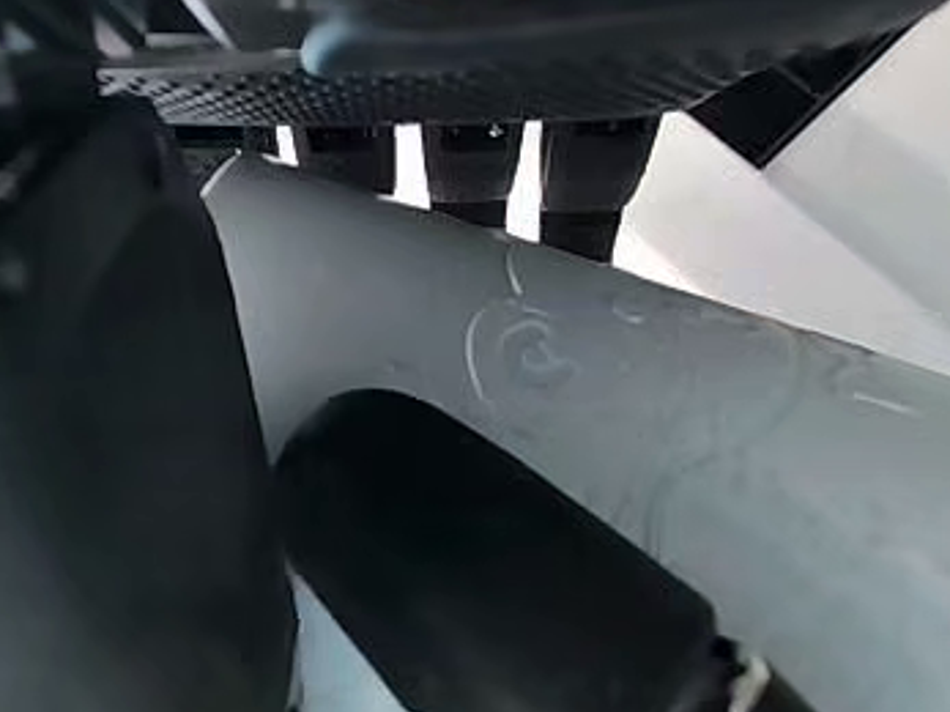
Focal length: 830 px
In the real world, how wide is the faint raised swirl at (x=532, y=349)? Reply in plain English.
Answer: Maybe 11 mm.
